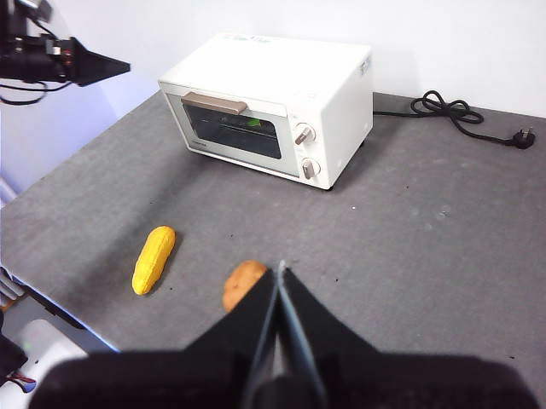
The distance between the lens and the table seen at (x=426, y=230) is 643 millimeters.
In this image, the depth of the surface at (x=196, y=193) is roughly 805 millimeters.
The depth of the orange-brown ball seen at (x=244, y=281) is 571 millimeters.
